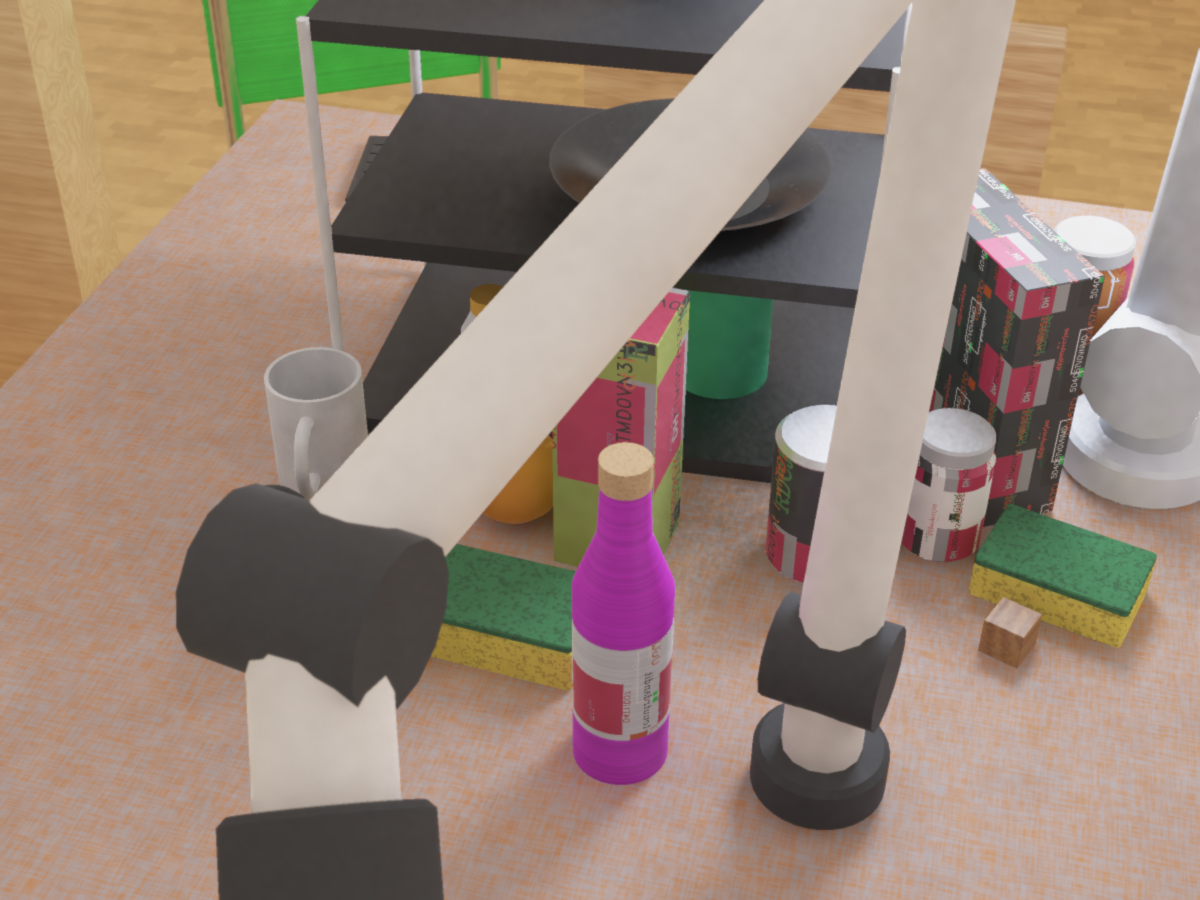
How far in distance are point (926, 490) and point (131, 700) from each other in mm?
552

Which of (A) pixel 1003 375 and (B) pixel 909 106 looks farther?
(A) pixel 1003 375

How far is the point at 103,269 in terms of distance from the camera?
250.8 cm

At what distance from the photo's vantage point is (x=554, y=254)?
61.6 centimetres

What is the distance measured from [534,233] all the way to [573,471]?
188 mm

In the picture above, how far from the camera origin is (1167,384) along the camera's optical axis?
1.177 m

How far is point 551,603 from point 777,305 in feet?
1.464

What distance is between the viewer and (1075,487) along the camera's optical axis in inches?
49.62

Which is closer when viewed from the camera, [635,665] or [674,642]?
[635,665]

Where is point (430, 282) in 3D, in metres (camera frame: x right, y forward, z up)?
(-0.149, 1.458, 0.147)

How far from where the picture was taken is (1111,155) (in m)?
3.518

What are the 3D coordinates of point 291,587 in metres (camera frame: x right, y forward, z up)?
(-0.099, 0.536, -0.044)

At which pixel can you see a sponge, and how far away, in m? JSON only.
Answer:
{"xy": [1063, 574], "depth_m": 1.129}

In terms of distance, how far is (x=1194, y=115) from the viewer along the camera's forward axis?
3.577 ft

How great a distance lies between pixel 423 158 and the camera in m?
1.295

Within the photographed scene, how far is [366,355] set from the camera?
4.577ft

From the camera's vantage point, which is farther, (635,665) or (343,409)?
(343,409)

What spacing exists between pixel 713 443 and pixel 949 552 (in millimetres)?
204
